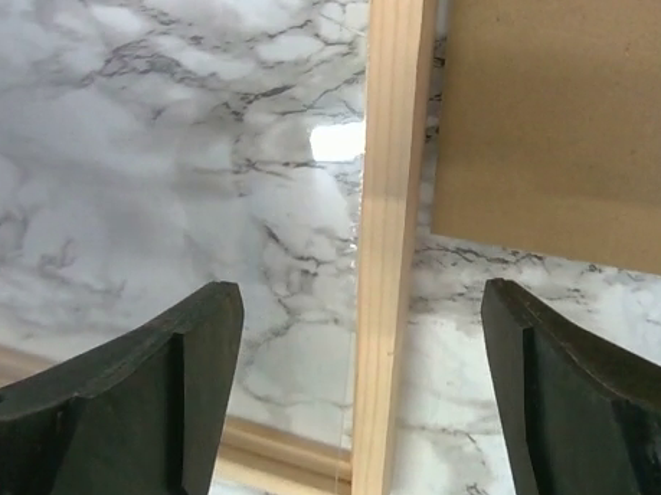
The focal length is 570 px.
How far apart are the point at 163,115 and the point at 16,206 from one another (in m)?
0.107

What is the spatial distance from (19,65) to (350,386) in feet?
0.628

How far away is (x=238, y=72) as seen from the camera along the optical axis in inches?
7.80

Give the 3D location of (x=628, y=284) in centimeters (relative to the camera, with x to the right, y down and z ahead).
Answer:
(10.1, 1.3, 18.3)

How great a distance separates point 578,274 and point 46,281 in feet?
0.830

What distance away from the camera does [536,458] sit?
10.3cm

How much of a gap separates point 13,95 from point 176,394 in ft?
0.635

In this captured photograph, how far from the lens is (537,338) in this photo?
10.0 cm

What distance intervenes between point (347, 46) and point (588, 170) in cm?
8.5

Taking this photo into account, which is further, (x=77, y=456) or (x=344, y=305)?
(x=344, y=305)

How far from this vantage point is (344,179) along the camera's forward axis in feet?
0.668

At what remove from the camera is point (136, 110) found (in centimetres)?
22.3

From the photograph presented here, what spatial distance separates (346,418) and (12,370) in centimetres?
21.3

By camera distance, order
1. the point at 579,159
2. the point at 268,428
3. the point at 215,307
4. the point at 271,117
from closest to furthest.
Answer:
the point at 215,307 < the point at 579,159 < the point at 271,117 < the point at 268,428

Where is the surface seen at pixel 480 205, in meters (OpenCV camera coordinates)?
(0.050, -0.014, 0.186)

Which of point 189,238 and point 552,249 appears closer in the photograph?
point 552,249

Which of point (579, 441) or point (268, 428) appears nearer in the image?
point (579, 441)

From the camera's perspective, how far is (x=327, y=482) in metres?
0.273

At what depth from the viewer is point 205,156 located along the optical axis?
8.74 inches

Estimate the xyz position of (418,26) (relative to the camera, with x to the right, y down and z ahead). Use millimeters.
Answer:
(24, -60, 148)

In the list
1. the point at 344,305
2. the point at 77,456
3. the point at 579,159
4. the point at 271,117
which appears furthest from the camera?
the point at 344,305

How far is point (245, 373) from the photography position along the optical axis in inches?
10.94

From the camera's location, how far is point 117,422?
8.5cm
